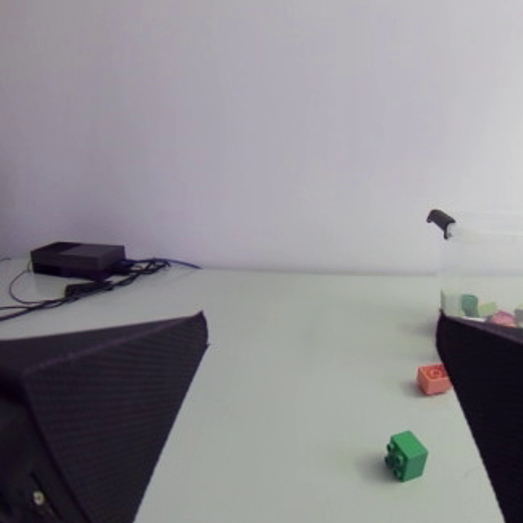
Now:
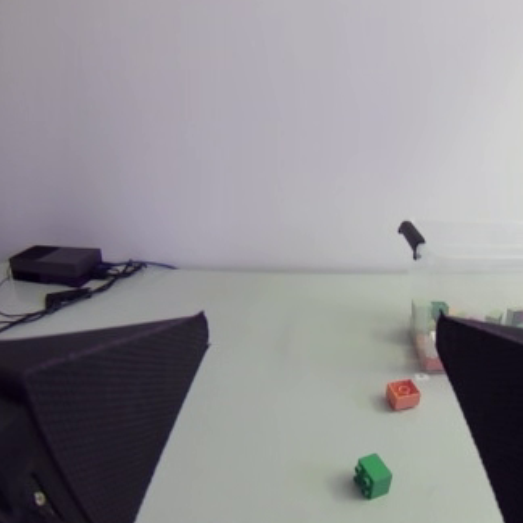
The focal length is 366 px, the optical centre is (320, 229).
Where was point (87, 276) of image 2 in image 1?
[110, 271]
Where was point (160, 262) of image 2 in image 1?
[185, 261]
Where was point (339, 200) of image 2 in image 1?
[365, 200]
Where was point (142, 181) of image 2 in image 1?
[169, 179]
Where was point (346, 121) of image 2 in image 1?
[372, 122]
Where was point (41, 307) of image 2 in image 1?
[60, 295]
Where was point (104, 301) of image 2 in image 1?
[125, 294]
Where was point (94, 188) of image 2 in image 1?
[120, 185]
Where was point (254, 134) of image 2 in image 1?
[281, 134]
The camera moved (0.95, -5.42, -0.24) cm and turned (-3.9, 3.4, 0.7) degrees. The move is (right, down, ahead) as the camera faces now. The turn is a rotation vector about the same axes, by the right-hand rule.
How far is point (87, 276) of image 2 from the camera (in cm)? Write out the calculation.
Match in image 1: (110, 271)
Lens distortion: too large to triangulate
Depth by eye ~ 70.8 cm
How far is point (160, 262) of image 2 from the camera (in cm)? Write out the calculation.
Match in image 1: (185, 261)
Lens distortion: too large to triangulate
Depth by eye ~ 82.3 cm
